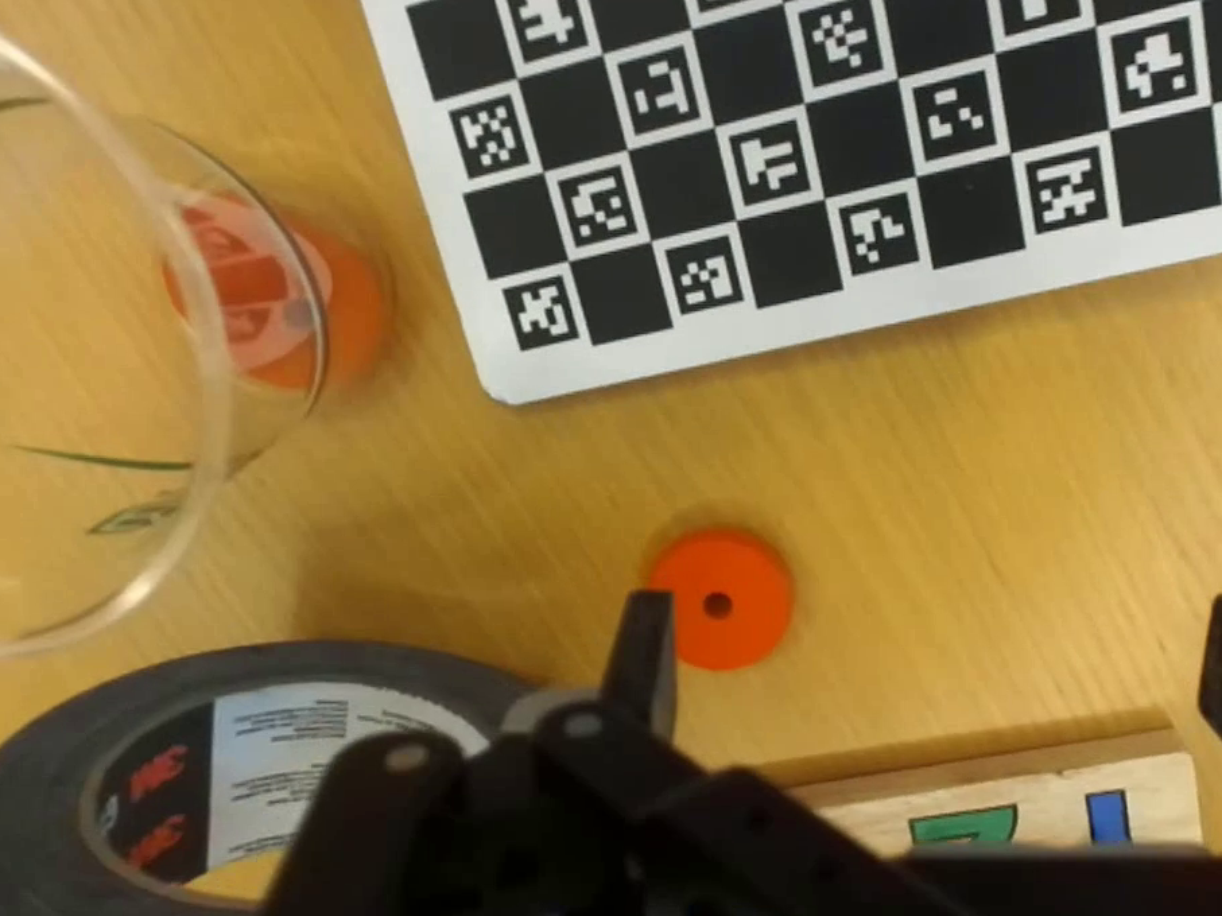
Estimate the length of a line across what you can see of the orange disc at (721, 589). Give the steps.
Physical span ≈ 3.8 cm
Edge pixels: (692, 530), (758, 661)
Span in the image = √((758 - 692)² + (661 - 530)²) = 147 px
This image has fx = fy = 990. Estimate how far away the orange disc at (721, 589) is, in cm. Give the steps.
Distance = focal length × physical span / span in the image = 990 × 3.8 / 147 = 25.6 cm
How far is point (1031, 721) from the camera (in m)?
0.263
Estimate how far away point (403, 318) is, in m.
0.243
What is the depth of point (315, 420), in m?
0.252
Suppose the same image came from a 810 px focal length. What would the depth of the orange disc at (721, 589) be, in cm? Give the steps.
Distance = focal length × physical span / span in the image = 810 × 3.8 / 147 = 20.9 cm
